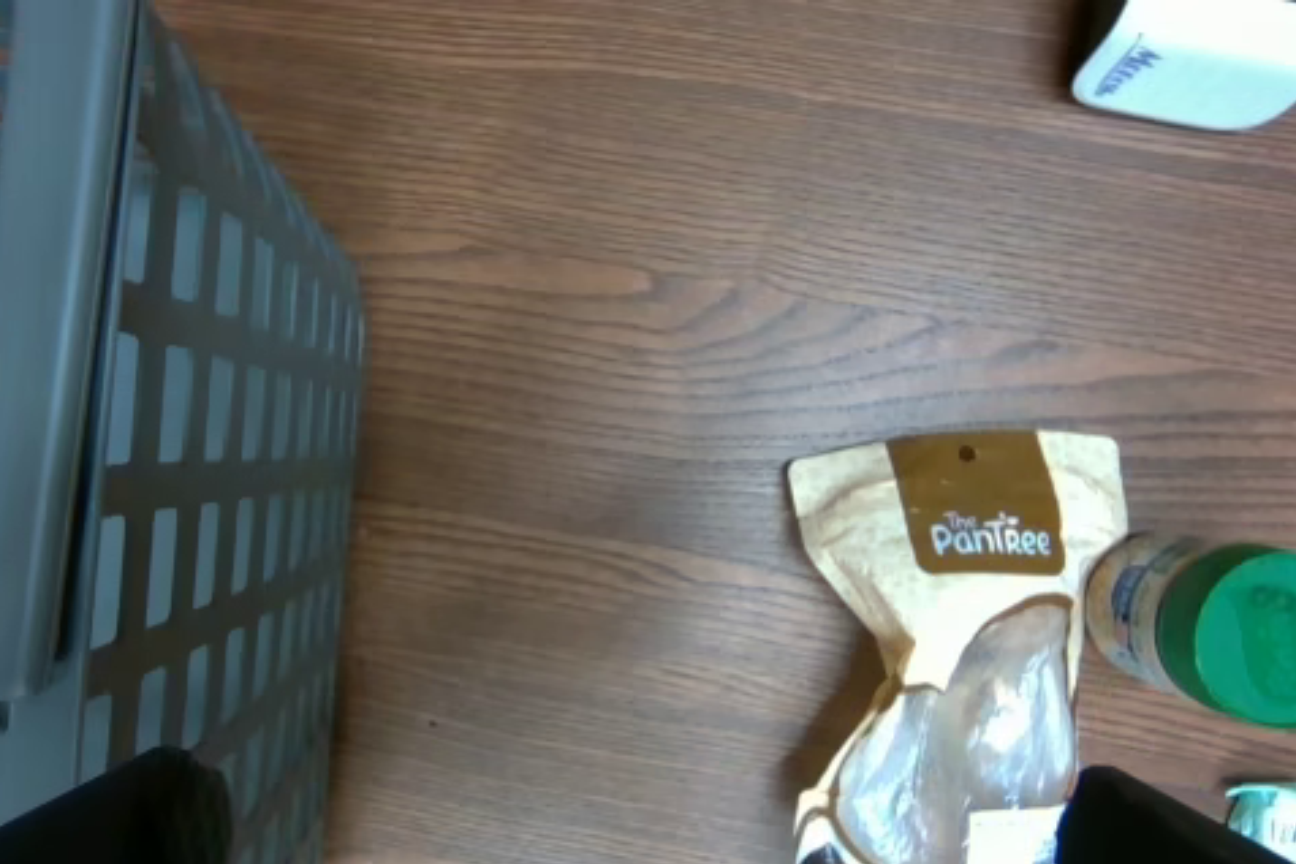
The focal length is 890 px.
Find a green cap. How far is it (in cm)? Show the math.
Position in the image: (1264, 612)
Edge pixels: (1244, 717), (1286, 551)
Apparent size = sqrt((1286 - 1244)^2 + (717 - 551)^2) = 171 px
True size: about 6.3 cm
Depth = focal length * true size / apparent size = 890 * 6.3 / 171 = 32.8 cm
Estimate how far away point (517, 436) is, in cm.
40.7
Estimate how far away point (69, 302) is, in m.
0.131
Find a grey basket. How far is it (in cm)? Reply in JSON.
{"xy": [63, 313], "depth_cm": 13.1}
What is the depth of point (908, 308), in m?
0.404
